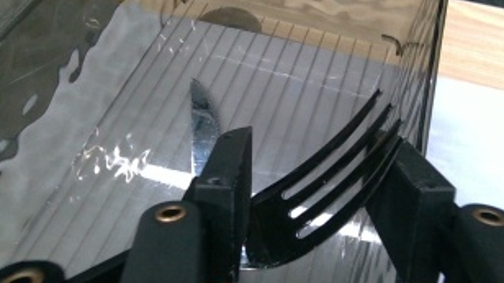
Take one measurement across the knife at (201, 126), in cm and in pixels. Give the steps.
Real size ≈ 1.4 cm
Edge pixels: (192, 126), (219, 126)
Size in pixels = 219 − 192 = 27 px
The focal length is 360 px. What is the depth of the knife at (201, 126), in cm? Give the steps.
Distance = focal length × real size ÷ size in pixels = 360 × 1.4 ÷ 27 = 18.7 cm
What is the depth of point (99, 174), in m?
0.182
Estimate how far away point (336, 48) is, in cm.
22.3
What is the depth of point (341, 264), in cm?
16.2
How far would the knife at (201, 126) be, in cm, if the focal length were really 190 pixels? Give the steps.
Distance = focal length × real size ÷ size in pixels = 190 × 1.4 ÷ 27 = 9.9 cm
